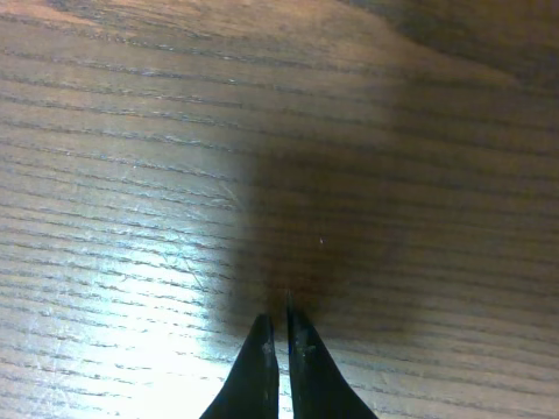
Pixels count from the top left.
Q: Distance of pixel (x=223, y=32) from the lens, in inches? Just the number.
A: 3.6
Q: Looking at this photo, what's the depth of pixel (x=216, y=89), in inches? Just the number.
A: 3.6
Q: What's the depth to pixel (x=254, y=30), in inches? Just the number.
A: 3.6
Q: Next, the distance between pixel (x=119, y=299) and pixel (x=486, y=279). Use inches. Just the number.
A: 3.8
Q: distance from camera to pixel (x=233, y=140), in inches? Just the number.
A: 3.7
